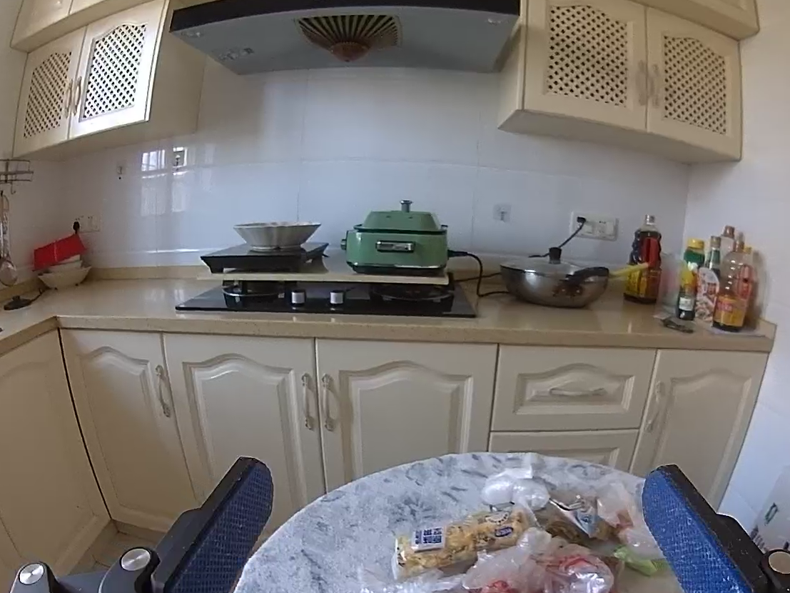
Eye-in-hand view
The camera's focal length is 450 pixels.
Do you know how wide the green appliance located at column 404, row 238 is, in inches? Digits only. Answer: 6.0
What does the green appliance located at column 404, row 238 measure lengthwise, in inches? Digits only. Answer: 9.5
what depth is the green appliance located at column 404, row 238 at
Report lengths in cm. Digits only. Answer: 101.0
